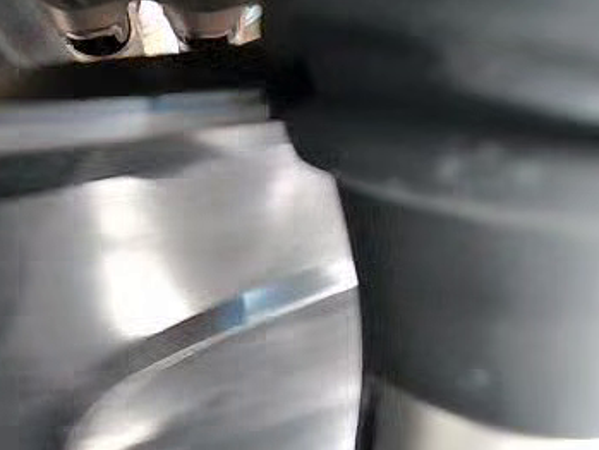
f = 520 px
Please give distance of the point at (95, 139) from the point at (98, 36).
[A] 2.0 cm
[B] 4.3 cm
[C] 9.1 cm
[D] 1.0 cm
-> B
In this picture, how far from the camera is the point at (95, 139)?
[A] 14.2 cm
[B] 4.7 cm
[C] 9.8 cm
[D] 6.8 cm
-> D
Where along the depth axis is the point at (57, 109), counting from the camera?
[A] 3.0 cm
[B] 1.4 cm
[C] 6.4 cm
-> C
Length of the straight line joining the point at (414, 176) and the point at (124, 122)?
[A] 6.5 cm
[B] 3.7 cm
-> B
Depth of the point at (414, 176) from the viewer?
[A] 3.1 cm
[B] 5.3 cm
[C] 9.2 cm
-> B
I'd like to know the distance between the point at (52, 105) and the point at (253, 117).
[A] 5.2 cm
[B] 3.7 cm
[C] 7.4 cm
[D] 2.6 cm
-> D
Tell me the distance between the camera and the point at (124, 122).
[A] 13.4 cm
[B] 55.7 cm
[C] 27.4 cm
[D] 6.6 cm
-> D
